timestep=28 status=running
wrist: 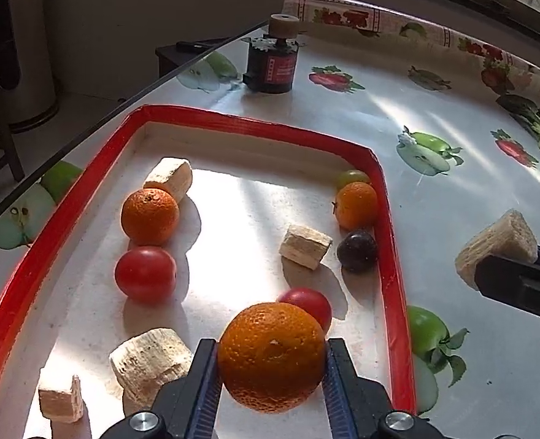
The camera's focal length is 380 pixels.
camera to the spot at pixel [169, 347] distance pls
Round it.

0.15 m.

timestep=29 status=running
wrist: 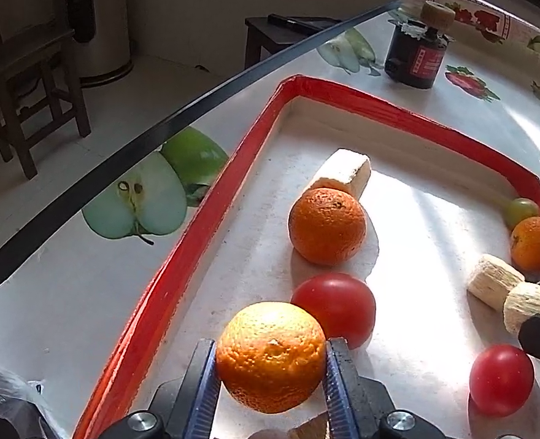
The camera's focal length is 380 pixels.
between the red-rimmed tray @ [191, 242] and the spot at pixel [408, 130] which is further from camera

The spot at pixel [408, 130].

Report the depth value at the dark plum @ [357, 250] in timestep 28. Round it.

0.23 m.

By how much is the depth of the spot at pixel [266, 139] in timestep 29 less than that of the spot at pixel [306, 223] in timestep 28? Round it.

0.04 m.

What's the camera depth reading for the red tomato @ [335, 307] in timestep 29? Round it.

0.14 m.

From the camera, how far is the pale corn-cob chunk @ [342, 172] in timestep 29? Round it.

0.19 m.

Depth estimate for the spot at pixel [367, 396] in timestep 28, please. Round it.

0.09 m.

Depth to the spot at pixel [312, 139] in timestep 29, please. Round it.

0.25 m.

